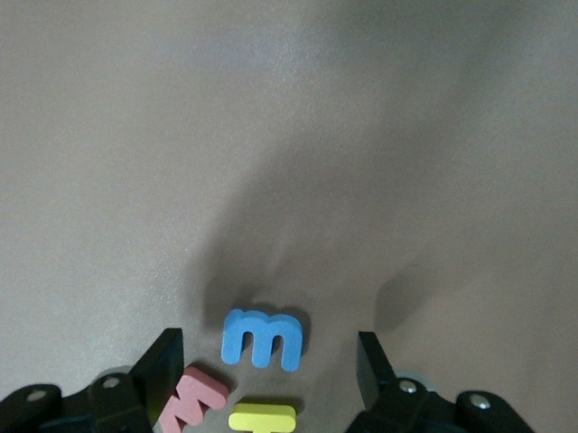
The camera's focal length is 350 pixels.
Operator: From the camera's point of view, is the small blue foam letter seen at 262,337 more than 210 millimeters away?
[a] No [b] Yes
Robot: a
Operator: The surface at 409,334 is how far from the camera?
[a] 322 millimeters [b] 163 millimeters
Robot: b
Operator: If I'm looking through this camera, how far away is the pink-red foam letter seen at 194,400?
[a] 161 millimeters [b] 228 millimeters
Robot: a
